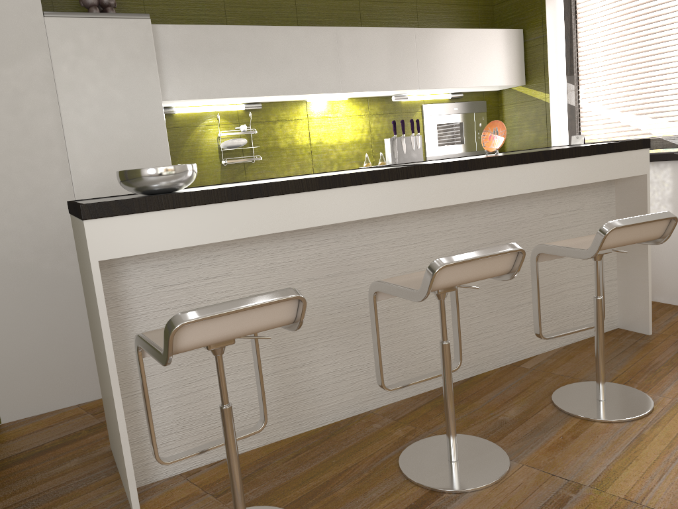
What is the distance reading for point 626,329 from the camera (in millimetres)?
3570

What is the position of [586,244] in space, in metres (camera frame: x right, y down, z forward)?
(1.04, -0.04, 2.46)

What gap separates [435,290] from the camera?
196 centimetres

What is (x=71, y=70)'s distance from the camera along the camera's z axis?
3.09 meters

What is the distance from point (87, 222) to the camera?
195 cm

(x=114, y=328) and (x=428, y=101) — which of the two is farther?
(x=428, y=101)

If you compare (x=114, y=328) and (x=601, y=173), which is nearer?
(x=114, y=328)

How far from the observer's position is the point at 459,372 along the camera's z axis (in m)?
3.05

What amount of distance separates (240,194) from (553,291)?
6.52 ft

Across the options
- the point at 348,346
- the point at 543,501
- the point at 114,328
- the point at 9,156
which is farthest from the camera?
the point at 9,156

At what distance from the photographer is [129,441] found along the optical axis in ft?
7.50

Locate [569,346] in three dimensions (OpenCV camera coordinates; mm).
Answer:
(1327, 531, 3378)

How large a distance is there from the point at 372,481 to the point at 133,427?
0.95 m

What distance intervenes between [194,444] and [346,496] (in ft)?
2.27

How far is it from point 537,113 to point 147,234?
3661 mm

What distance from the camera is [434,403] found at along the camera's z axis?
2.81 meters

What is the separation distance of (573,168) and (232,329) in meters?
2.15

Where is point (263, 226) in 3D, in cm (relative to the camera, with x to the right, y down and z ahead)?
(-29, -11, 224)

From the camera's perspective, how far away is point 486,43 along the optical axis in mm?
4533

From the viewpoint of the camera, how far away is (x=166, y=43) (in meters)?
3.43

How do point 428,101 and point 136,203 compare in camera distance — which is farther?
point 428,101

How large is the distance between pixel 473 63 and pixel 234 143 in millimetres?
1966

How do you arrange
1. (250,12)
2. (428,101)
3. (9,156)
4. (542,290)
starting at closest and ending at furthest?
1. (9,156)
2. (542,290)
3. (250,12)
4. (428,101)
